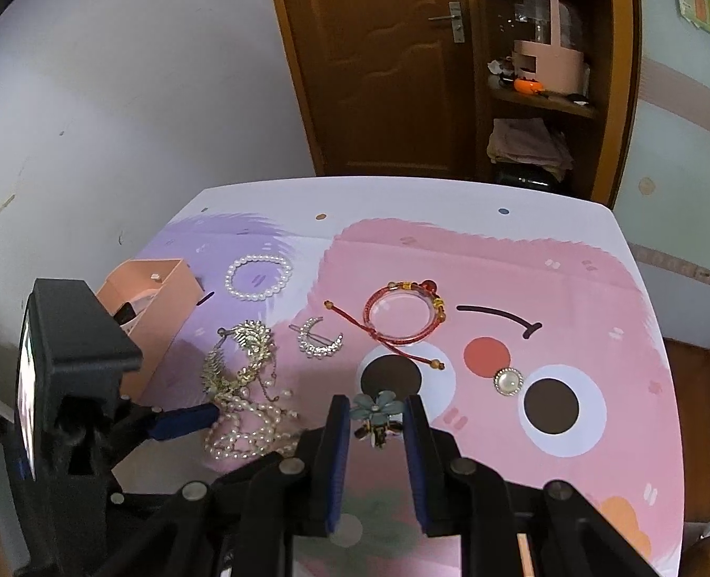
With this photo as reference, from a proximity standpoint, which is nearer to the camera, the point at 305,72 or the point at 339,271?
the point at 339,271

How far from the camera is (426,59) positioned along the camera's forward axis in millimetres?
1094

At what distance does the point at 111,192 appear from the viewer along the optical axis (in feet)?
2.39

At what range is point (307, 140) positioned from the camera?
159.1cm

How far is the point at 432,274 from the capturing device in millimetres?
279

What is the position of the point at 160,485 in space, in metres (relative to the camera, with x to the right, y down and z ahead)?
(-0.148, 0.140, 0.173)

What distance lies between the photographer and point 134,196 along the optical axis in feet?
2.65

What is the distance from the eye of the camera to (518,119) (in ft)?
3.52

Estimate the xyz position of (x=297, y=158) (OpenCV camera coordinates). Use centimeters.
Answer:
(-30.2, -67.5, 155.6)

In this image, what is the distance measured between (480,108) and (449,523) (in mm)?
1456

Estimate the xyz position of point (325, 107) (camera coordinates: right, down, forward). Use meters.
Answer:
(-0.160, -0.914, 1.434)

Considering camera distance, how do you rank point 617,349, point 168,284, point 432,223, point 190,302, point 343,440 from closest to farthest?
1. point 343,440
2. point 617,349
3. point 168,284
4. point 190,302
5. point 432,223

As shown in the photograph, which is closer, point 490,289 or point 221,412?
point 221,412

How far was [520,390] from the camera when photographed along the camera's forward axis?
0.19 metres

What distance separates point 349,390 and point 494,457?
0.345ft

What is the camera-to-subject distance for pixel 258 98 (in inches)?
47.22

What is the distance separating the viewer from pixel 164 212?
36.73 inches

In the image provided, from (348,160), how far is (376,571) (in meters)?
1.72

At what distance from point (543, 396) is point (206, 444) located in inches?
9.41

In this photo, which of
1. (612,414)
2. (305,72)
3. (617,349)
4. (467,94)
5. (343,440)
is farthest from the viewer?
(305,72)

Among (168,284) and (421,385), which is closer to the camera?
(421,385)

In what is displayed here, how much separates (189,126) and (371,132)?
34.03 inches

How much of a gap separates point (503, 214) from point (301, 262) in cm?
23.0
